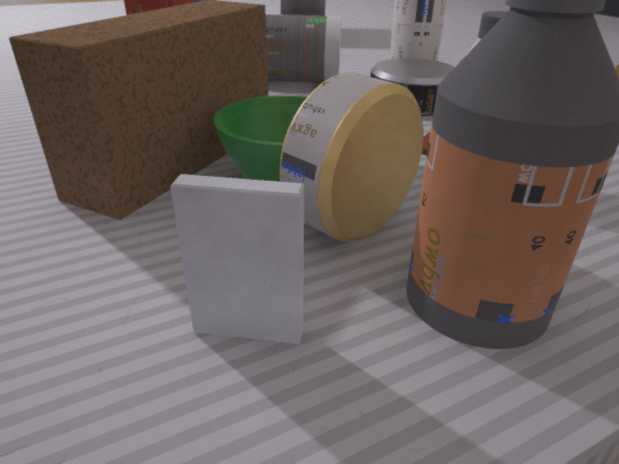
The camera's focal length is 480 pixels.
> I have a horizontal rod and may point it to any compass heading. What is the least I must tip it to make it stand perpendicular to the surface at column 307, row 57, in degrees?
2 deg
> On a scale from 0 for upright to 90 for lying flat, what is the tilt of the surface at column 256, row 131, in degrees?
26 deg
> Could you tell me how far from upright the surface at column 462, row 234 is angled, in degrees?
0 deg
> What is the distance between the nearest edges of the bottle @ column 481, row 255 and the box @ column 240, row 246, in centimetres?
5.2 centimeters
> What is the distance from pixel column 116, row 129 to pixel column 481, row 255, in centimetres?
20.0 centimeters
